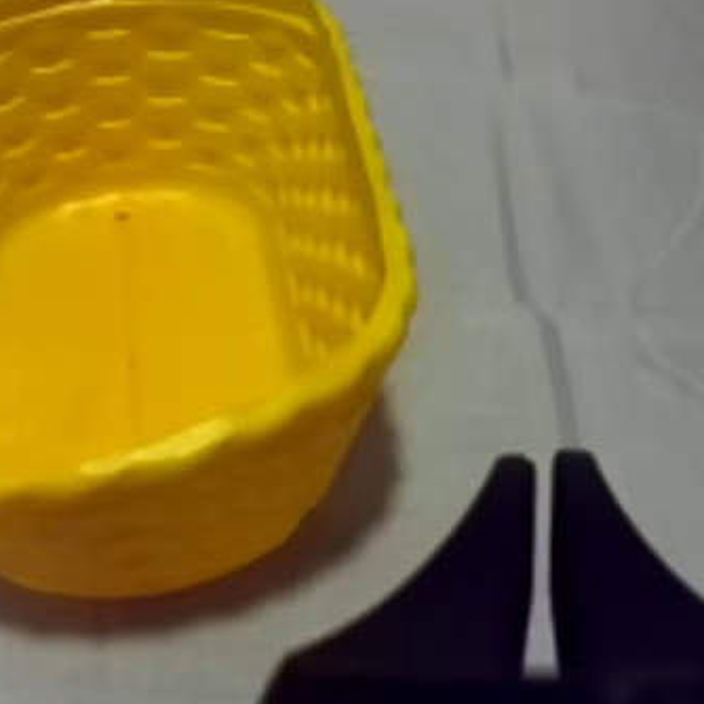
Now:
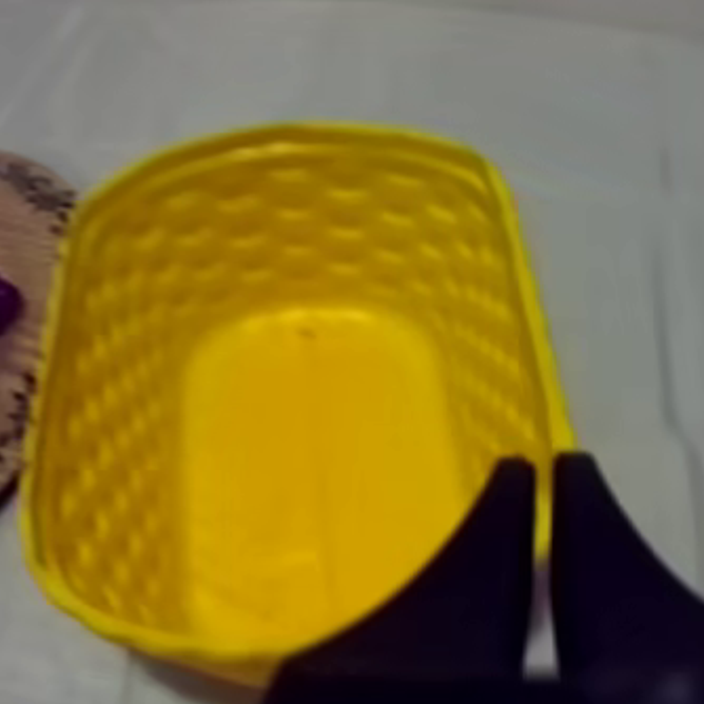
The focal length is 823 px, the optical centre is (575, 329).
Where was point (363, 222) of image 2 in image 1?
[183, 86]
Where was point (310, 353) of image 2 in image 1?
[126, 236]
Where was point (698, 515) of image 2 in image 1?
[559, 390]
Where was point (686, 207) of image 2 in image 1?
[528, 95]
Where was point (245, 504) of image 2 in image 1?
[51, 396]
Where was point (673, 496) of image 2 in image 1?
[529, 370]
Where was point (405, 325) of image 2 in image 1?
[228, 204]
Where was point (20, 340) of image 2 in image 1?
out of view
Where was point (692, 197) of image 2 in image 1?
[535, 86]
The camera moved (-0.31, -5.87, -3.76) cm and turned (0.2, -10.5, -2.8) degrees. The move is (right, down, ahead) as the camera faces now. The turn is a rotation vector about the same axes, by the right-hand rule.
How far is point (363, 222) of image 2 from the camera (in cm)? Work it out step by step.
Match in image 1: (183, 86)
Lens distortion: too large to triangulate
Depth ≈ 37.1 cm
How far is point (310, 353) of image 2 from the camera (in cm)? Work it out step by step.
Match in image 1: (126, 236)
Lens distortion: too large to triangulate
Depth ≈ 38.4 cm
